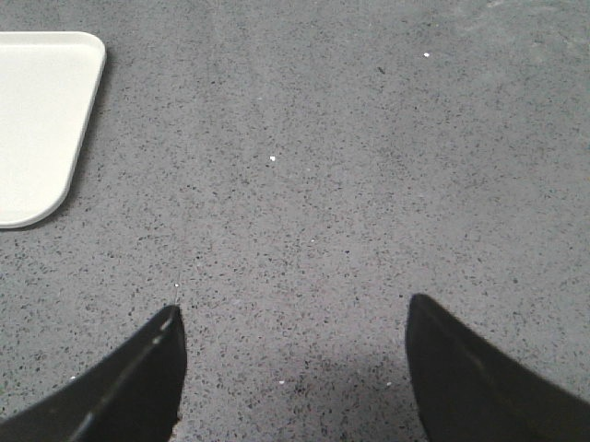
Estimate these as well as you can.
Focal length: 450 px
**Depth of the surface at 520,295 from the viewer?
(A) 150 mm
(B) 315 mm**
B

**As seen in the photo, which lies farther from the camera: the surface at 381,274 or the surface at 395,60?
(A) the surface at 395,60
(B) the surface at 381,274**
A

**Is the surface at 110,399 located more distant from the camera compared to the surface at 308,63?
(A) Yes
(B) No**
B

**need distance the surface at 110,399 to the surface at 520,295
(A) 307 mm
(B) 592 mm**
A

